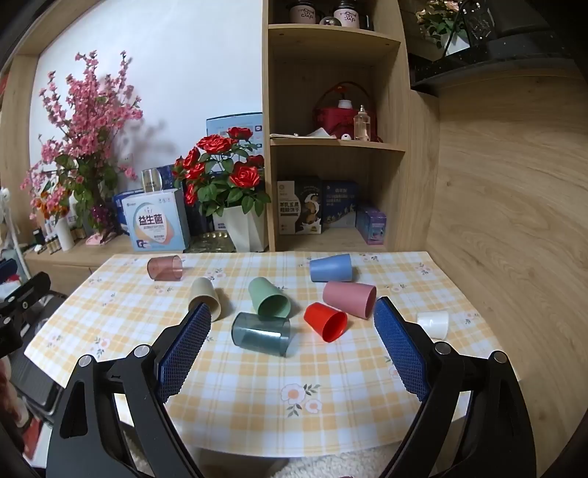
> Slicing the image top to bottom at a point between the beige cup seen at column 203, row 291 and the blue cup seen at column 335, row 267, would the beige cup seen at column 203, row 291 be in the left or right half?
Left
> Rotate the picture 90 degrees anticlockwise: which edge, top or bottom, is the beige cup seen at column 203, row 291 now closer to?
Bottom
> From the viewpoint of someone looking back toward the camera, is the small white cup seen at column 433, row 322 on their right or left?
Left
